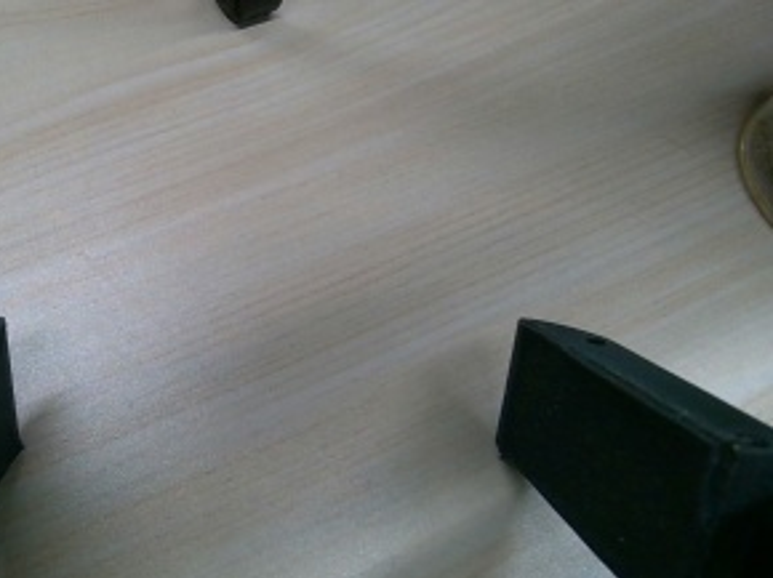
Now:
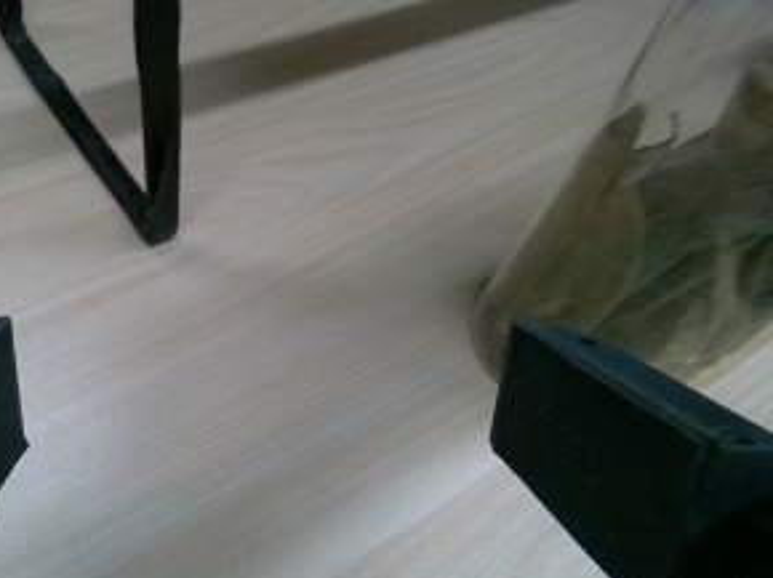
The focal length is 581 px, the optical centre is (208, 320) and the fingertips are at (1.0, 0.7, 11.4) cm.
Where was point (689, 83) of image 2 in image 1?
out of view
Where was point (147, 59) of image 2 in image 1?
out of view
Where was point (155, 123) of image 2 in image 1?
out of view
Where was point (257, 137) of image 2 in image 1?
out of view
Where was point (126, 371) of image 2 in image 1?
[202, 194]
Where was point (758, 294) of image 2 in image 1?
out of view
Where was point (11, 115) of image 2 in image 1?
out of view
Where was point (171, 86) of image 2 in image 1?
out of view
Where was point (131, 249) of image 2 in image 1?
[212, 30]
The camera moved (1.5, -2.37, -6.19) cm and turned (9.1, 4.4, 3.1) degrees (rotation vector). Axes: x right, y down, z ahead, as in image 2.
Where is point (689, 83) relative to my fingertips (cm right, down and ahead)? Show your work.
In image 1: out of view, so can't triangulate
Estimated depth ≈ 12.0 cm
Right of the camera = (x - centre x) · depth / focal length = (689 - 208) · 12.0 / 581 = 9.9 cm
Down from the camera = (y - centre y) · depth / focal length = (83 - 320) · 12.0 / 581 = -4.9 cm
From the fingertips = (right, down, depth) - fingertips = (9.9, -4.9, 12.0) - (1.0, 0.7, 11.4) = (8.9, -5.6, 0.6) cm
Between the fingers? no
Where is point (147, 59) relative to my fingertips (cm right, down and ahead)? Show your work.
In image 1: out of view, so can't triangulate
Estimated depth ≈ 16.3 cm
Right of the camera = (x - centre x) · depth / focal length = (147 - 208) · 16.3 / 581 = -1.7 cm
Down from the camera = (y - centre y) · depth / focal length = (59 - 320) · 16.3 / 581 = -7.3 cm
From the fingertips = (right, down, depth) - fingertips = (-1.7, -7.3, 16.3) - (1.0, 0.7, 11.4) = (-2.7, -8.0, 4.9) cm
Between the fingers? no
